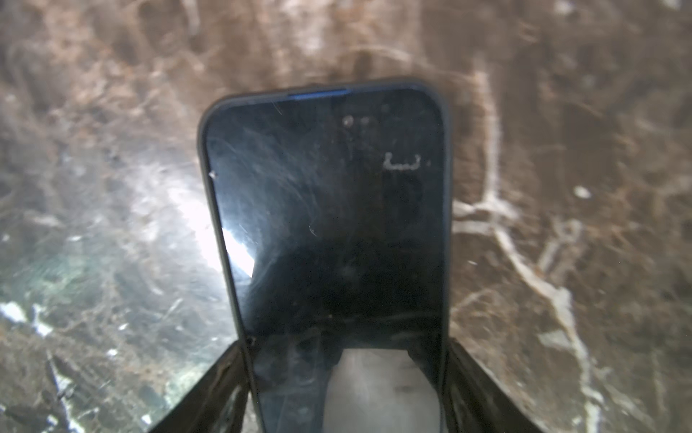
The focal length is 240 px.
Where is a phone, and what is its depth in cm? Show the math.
Location: (328, 164)
Opposite edges: (225, 272), (449, 253)
Size in pixels = √((449 - 225)² + (272 - 253)²) = 225 px
True size ≈ 8.2 cm
Distance = focal length · true size / size in pixels = 240 · 8.2 / 225 = 8.7 cm
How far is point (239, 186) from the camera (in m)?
0.08
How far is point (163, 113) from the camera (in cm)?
8.0
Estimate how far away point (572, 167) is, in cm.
8.2
